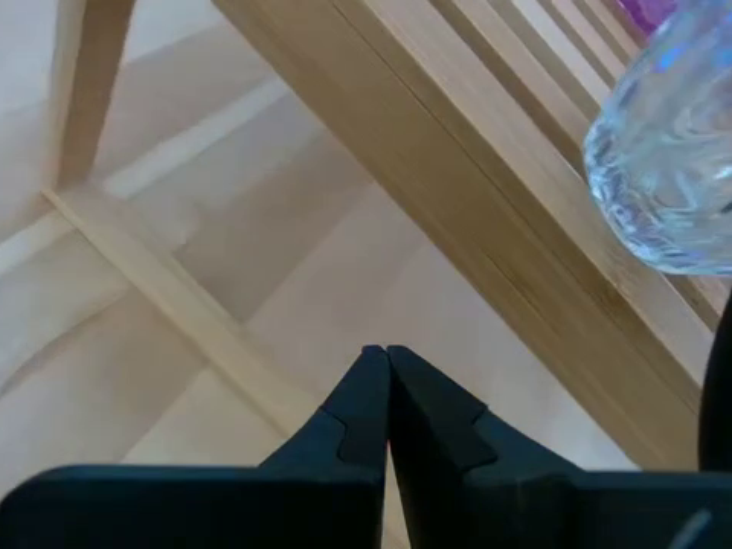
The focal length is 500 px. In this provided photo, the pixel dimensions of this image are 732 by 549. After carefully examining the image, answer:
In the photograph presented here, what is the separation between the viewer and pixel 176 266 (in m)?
0.229

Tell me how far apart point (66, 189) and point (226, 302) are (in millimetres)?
87

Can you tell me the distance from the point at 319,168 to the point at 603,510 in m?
0.290

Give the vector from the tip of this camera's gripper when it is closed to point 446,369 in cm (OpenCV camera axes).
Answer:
(4.5, 3.8, 19.5)

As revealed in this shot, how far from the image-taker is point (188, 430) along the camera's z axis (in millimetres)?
203

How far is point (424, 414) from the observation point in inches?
2.92

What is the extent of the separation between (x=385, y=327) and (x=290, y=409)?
8.1 cm

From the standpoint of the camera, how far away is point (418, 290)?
31.8cm

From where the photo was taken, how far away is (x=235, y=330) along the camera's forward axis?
0.768 feet

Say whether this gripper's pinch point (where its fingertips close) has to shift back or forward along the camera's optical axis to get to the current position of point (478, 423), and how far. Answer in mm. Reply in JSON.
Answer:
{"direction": "back", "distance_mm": 40}

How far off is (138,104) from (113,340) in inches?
5.04

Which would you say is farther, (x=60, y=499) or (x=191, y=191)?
(x=191, y=191)

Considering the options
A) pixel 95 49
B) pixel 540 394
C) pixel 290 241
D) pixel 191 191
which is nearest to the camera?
pixel 95 49

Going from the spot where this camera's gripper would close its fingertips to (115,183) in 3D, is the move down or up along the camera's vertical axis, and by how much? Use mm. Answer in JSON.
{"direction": "up", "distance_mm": 63}

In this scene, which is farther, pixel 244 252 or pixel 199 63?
pixel 199 63

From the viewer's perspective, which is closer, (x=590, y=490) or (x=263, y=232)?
(x=590, y=490)

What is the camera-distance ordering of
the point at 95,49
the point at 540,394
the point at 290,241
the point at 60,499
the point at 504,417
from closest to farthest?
the point at 60,499 < the point at 95,49 < the point at 290,241 < the point at 504,417 < the point at 540,394

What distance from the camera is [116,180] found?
228 millimetres

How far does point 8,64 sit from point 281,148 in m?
0.141

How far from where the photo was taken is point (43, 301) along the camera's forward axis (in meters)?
0.189

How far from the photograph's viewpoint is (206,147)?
265mm

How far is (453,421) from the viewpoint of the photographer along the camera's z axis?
0.071 meters

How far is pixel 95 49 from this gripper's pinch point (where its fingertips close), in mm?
134

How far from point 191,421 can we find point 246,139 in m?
0.162

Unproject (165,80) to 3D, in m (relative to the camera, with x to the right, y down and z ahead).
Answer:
(-0.111, -0.108, 0.267)

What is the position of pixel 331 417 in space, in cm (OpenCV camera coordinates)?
(-0.5, 2.0, 7.0)

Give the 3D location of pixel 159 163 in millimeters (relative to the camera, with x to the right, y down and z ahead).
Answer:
(-105, -56, 244)
